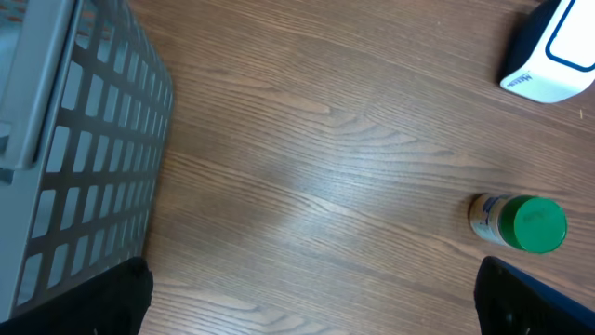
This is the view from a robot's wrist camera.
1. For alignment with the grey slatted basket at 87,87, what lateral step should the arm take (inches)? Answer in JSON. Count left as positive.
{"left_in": 4.8}
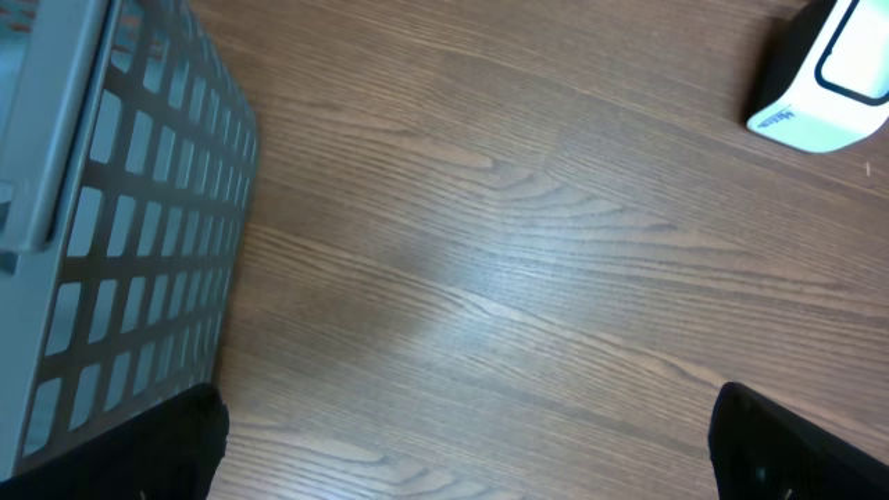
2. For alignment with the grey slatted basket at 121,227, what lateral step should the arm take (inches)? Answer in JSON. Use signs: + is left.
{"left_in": 5.2}
